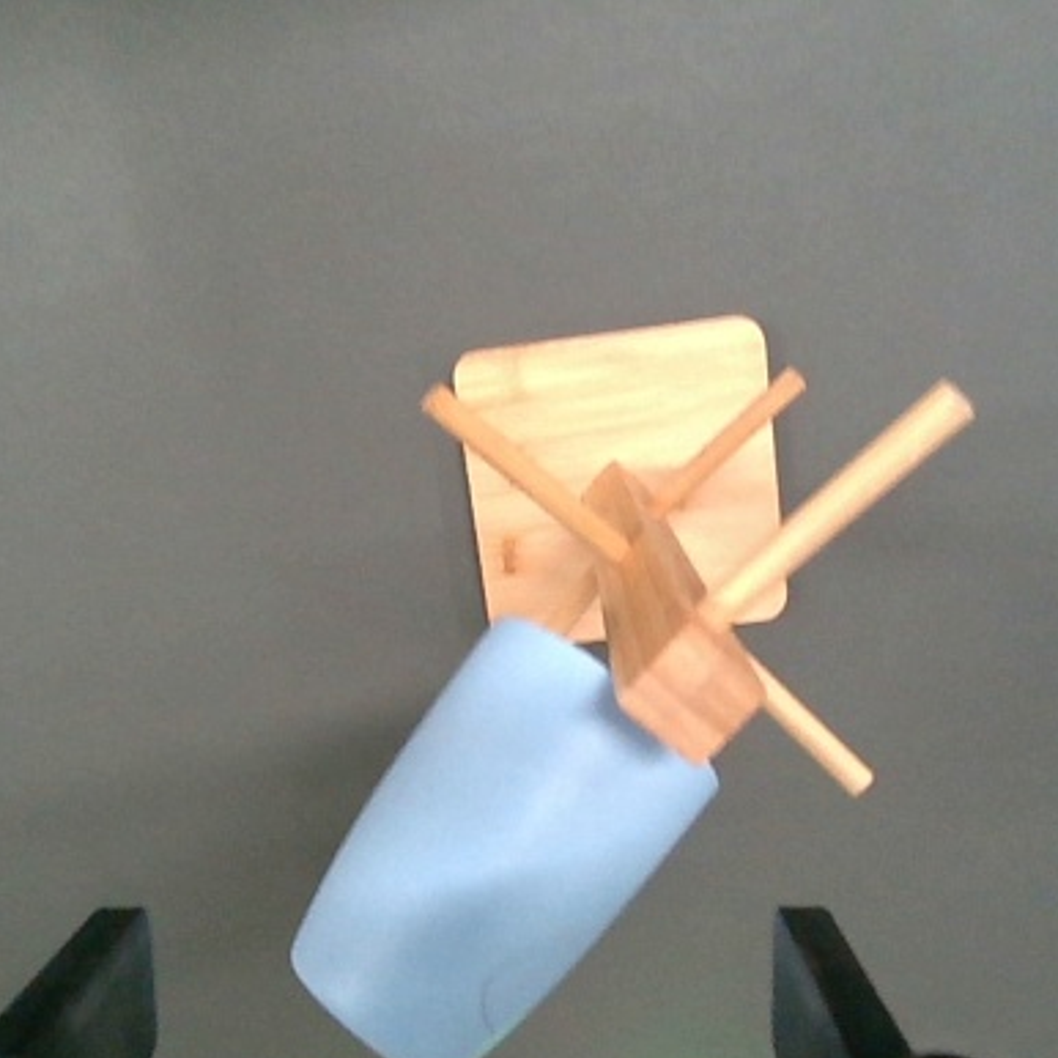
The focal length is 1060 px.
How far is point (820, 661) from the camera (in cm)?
58.1
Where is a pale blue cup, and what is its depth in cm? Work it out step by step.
Position in the image: (524, 812)
Opposite edges: (386, 777), (593, 940)
Apparent size = sqrt((593 - 386)**2 + (940 - 777)**2) = 263 px
Actual size ~ 6.7 cm
Distance = focal length * actual size / apparent size = 1060 * 6.7 / 263 = 27.0 cm
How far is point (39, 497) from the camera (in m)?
0.577
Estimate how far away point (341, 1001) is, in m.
0.259
